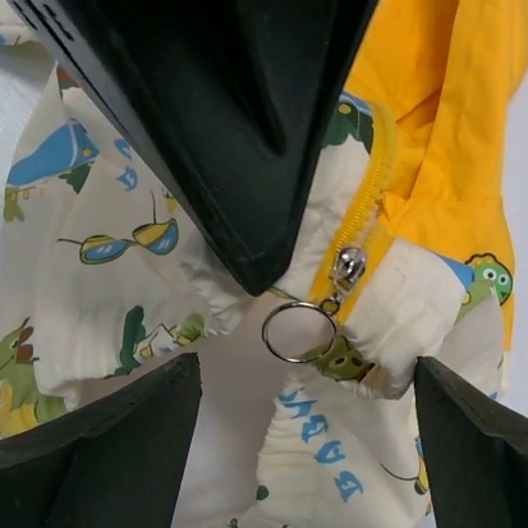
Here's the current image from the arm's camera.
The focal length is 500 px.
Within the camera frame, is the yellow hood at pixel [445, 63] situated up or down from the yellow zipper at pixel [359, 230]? Up
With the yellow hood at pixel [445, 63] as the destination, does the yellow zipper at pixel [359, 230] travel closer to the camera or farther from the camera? Farther
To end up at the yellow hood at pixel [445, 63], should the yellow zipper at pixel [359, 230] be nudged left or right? Right
